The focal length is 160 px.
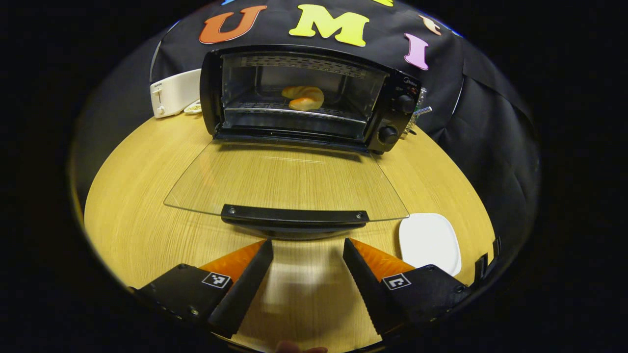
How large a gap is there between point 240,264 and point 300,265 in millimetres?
58

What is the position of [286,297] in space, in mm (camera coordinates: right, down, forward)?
(-23, 115, 97)

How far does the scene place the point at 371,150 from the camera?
0.27 m

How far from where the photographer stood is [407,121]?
7.78 inches

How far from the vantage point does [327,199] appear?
184mm

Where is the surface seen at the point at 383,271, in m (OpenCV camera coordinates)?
(0.047, 0.069, 0.080)

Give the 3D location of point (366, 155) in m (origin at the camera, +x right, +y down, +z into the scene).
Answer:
(0.094, -0.051, 0.263)

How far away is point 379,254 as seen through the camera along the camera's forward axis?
0.10m

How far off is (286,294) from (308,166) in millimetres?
182

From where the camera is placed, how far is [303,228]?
0.426 ft

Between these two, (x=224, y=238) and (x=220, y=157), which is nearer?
(x=224, y=238)

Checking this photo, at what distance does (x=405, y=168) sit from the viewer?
0.26 m

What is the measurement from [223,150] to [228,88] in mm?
120

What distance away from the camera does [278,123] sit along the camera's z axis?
23.5cm

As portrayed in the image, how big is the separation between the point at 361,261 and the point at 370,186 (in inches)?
5.37

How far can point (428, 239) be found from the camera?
0.485 feet

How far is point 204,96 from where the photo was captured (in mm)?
156

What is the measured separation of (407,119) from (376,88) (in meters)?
0.07

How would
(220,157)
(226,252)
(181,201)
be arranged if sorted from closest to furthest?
(226,252), (181,201), (220,157)

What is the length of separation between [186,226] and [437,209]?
13.99 inches

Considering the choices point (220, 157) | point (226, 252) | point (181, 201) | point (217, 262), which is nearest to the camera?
point (217, 262)

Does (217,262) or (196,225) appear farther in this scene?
(196,225)

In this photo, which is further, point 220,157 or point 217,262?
point 220,157
